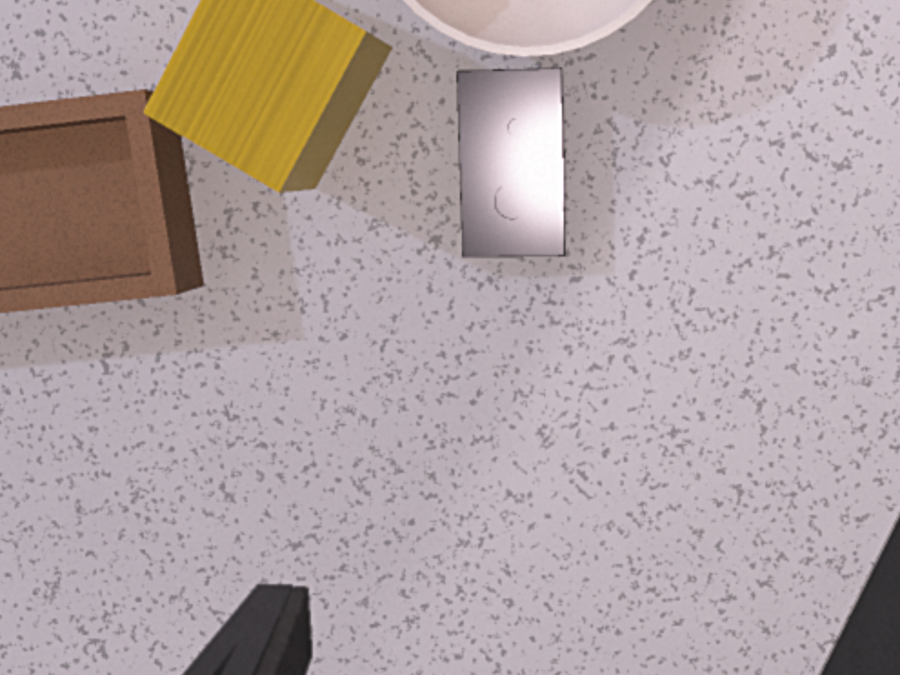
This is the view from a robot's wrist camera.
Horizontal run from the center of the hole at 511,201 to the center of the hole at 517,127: 2.7 centimetres
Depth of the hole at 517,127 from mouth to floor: 0.4 centimetres
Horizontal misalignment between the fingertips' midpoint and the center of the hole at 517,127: 6.5 centimetres
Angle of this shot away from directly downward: 14 degrees
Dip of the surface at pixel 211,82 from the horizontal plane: 0 degrees
